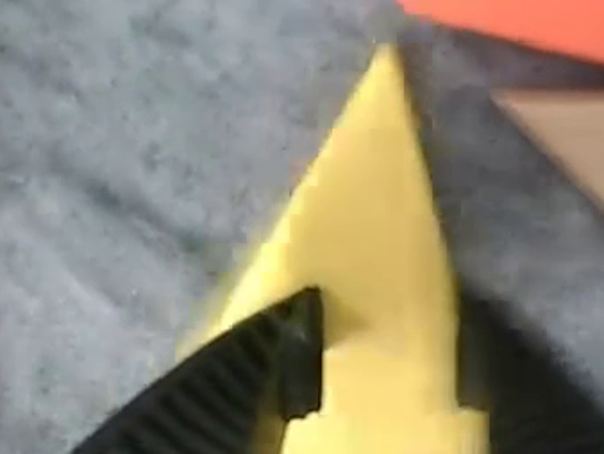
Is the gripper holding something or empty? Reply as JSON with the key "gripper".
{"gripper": "holding something"}

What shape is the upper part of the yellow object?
A pointed triangle

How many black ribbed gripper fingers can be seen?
Two

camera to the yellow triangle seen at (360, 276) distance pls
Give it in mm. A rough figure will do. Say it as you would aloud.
One hundred fourteen millimetres

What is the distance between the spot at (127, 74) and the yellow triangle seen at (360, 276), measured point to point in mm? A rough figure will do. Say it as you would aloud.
Forty-two millimetres

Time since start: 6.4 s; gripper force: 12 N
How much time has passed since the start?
6.4 s

